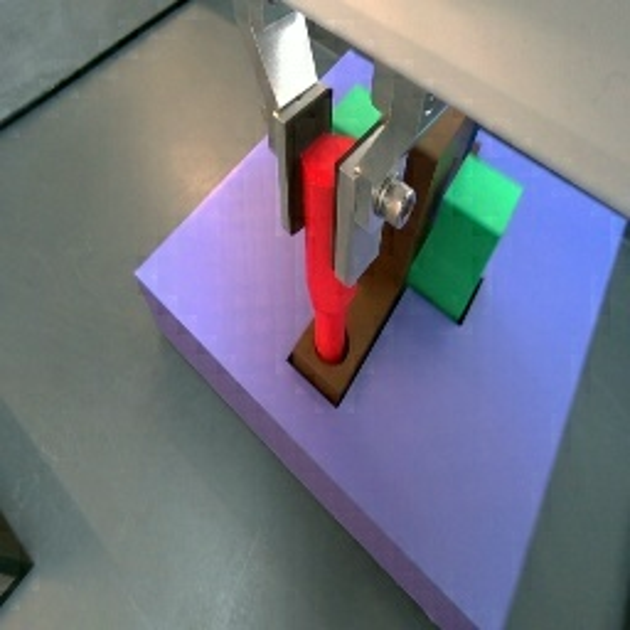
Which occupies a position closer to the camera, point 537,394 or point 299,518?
point 537,394

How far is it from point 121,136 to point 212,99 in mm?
89

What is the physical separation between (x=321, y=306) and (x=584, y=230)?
196 mm

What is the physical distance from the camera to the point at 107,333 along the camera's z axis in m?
0.27

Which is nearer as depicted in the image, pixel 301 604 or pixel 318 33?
pixel 301 604

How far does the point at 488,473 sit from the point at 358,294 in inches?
3.73

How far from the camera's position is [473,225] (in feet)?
0.60

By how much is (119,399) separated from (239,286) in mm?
103

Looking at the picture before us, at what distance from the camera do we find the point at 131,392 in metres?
0.25

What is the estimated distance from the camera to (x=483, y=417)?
19.9 centimetres

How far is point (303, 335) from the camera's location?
0.20m

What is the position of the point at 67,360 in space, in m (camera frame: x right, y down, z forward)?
(-0.164, 0.024, 0.260)

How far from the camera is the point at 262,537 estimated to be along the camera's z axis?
221 mm

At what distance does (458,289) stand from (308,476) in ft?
0.37

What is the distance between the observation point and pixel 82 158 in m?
0.34

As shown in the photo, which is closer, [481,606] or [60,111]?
[481,606]

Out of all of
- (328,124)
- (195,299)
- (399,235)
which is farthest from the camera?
(195,299)

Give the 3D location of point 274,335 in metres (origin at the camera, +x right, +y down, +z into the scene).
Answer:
(-0.019, 0.009, 0.213)

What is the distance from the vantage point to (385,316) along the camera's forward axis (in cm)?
21.3

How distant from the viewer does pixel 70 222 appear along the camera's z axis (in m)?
0.31

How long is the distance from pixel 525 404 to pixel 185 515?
0.20 meters

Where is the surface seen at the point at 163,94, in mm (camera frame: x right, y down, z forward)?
(-142, -162, 374)

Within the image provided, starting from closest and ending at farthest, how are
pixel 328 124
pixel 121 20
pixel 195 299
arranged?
pixel 328 124 → pixel 195 299 → pixel 121 20
